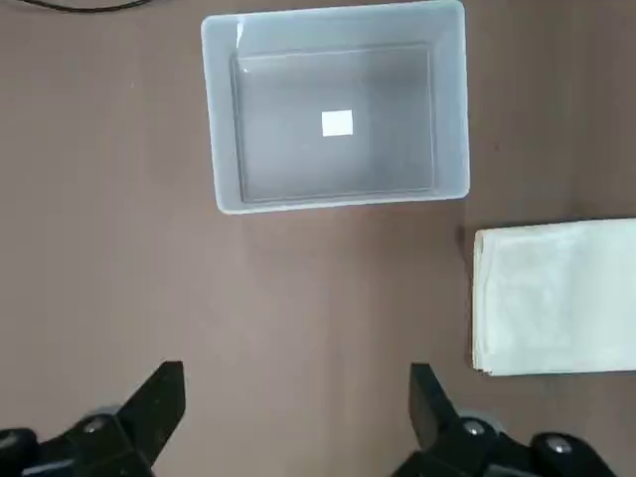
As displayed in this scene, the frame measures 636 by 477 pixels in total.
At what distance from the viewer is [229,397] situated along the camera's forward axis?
0.620 meters

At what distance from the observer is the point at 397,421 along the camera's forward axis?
0.624 meters

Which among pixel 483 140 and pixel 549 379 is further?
pixel 549 379

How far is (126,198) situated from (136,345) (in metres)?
0.233

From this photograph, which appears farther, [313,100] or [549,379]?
[549,379]

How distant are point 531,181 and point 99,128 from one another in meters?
0.657

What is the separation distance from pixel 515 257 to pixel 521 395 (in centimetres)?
22.9

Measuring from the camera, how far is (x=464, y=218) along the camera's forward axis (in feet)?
1.936

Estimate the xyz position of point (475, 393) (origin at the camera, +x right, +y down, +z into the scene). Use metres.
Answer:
(0.251, 0.241, 0.618)

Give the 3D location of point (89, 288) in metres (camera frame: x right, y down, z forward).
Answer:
(-0.361, 0.070, 0.600)

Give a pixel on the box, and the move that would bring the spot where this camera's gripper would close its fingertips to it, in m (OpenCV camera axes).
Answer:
(224,190), offset (-0.120, -0.123, 0.361)

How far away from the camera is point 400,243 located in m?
0.594

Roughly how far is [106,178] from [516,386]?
72.0 cm

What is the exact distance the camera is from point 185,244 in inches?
23.35

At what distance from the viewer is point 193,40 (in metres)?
0.559

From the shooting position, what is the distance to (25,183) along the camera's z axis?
1.908 feet

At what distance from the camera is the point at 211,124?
0.486 metres
